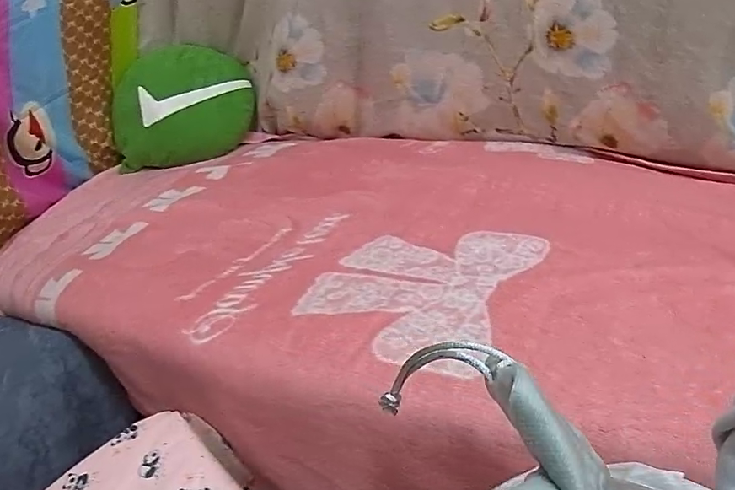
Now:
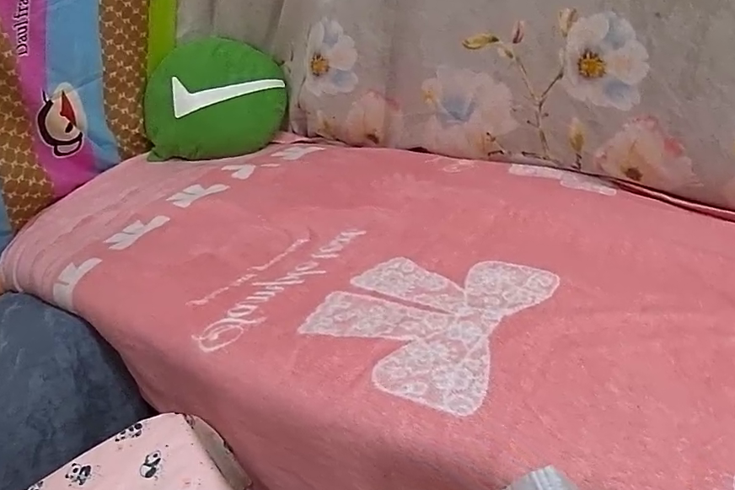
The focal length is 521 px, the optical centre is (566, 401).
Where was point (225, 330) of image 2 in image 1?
[216, 320]
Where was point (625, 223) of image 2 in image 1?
[606, 187]
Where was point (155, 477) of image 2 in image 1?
[156, 476]
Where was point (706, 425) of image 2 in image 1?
[713, 370]
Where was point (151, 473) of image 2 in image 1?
[151, 473]
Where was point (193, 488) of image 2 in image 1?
[196, 482]
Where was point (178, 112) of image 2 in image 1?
[146, 121]
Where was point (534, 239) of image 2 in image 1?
[519, 208]
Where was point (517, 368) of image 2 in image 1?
[518, 329]
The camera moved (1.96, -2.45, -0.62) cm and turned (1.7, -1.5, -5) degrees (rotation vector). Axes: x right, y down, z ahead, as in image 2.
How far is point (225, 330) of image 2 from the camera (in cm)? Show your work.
Match in image 1: (216, 320)
Lens distortion: too large to triangulate
Depth: about 44.6 cm
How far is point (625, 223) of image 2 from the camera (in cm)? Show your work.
Match in image 1: (606, 187)
Lens distortion: too large to triangulate
Depth: about 76.6 cm
